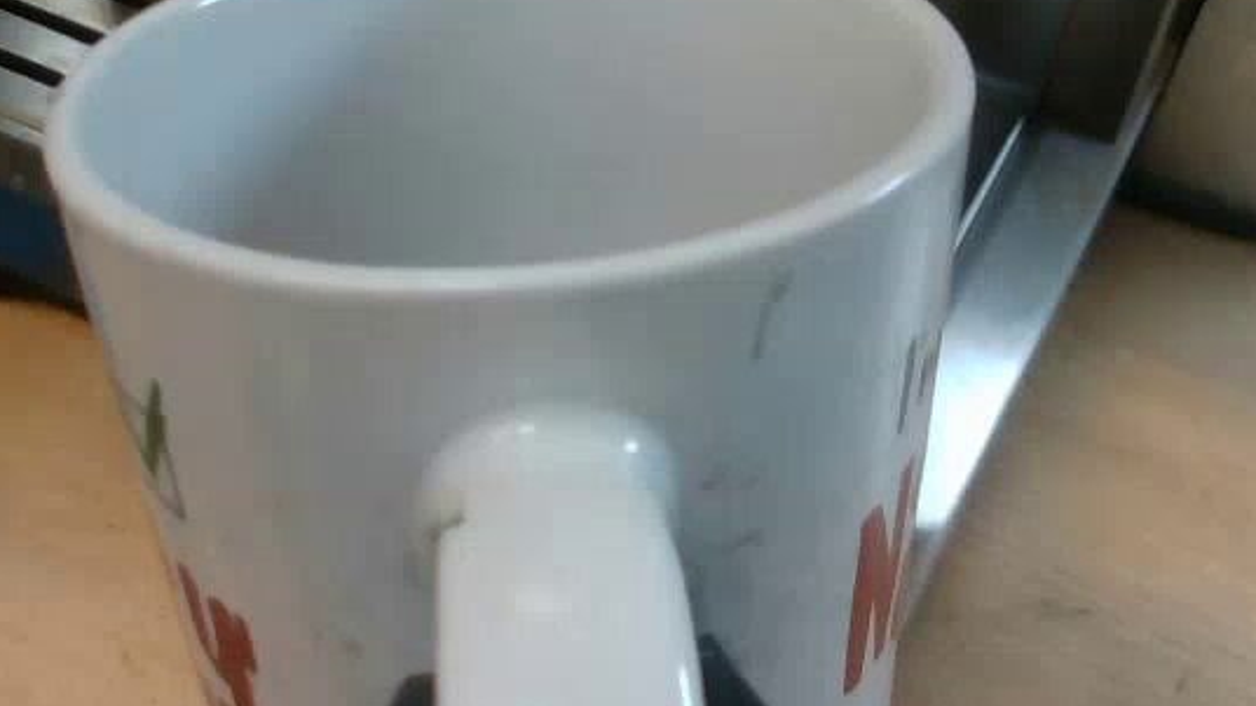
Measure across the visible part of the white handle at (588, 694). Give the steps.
Real size ≈ 1.6 cm
Edge pixels: (436, 704), (698, 687)
Apparent size = √((698 − 436)² + (704 − 687)²) = 263 px
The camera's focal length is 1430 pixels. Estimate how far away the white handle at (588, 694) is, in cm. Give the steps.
Distance = focal length × real size ÷ apparent size = 1430 × 1.6 ÷ 263 = 8.7 cm
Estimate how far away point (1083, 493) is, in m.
0.33
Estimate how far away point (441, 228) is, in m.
0.17
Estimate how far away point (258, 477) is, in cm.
11.5
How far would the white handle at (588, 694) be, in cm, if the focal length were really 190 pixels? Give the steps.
Distance = focal length × real size ÷ apparent size = 190 × 1.6 ÷ 263 = 1.2 cm
